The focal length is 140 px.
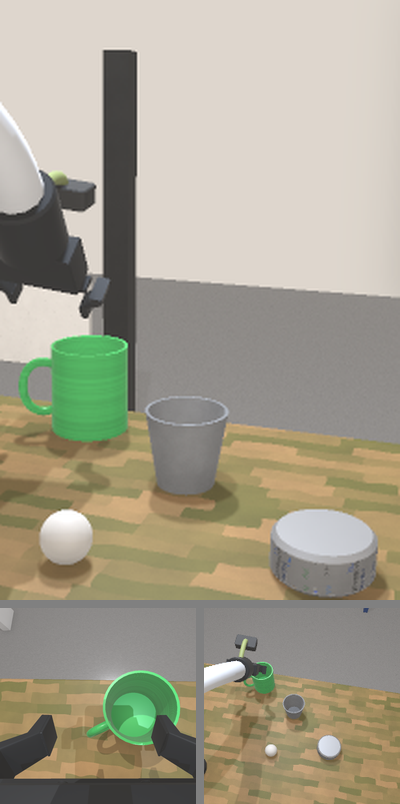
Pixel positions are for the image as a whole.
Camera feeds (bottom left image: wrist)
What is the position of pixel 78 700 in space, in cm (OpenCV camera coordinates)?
(-3.8, -1.1, 27.3)

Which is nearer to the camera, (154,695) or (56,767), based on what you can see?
(154,695)

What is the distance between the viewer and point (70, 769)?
0.255 metres

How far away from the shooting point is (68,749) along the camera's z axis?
0.858 feet

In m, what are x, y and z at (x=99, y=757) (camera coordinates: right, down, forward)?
(0.003, 0.094, 0.249)

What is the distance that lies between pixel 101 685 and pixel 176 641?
3.425 ft

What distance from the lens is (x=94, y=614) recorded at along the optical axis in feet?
3.808

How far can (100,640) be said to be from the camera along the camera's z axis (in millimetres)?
1112

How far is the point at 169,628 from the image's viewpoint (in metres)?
1.030

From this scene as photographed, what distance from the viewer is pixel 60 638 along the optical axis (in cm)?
117.9

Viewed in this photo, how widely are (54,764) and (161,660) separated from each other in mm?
1033

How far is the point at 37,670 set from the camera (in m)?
1.165

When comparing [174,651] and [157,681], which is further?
[174,651]

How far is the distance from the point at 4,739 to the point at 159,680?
1.004ft

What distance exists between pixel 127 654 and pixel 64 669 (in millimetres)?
517

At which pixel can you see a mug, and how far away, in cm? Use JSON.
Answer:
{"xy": [137, 706], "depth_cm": 24.8}

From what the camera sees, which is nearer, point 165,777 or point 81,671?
point 165,777

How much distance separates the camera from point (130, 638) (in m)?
1.073
